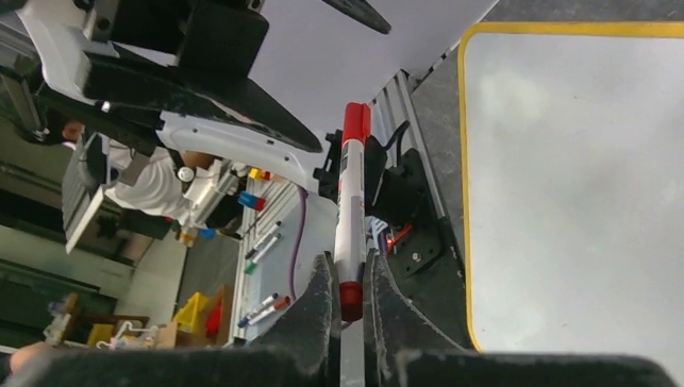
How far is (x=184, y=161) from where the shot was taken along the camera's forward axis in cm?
144.8

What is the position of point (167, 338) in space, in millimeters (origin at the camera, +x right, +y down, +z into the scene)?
(-1081, 903, 2855)

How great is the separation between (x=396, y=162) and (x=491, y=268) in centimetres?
36.7

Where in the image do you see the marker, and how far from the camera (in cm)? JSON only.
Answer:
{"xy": [348, 204], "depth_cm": 16.4}

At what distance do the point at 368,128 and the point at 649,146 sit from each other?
12.5cm

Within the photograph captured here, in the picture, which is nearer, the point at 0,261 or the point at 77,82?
the point at 77,82

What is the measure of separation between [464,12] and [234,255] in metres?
3.03

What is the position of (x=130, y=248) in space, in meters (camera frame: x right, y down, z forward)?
(-2.462, 0.642, 5.419)

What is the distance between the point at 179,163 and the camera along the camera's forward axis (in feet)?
4.83

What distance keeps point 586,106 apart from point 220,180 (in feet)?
4.35

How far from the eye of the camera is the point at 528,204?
11.23 inches

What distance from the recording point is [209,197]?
1.48 m

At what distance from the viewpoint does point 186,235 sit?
15.677 ft

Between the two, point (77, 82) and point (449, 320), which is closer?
point (77, 82)

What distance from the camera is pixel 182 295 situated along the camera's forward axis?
171.59 inches

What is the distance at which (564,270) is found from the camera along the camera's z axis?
0.27 metres

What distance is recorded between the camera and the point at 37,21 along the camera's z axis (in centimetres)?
22.2

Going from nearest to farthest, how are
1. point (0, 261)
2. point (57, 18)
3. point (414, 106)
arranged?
point (57, 18), point (414, 106), point (0, 261)
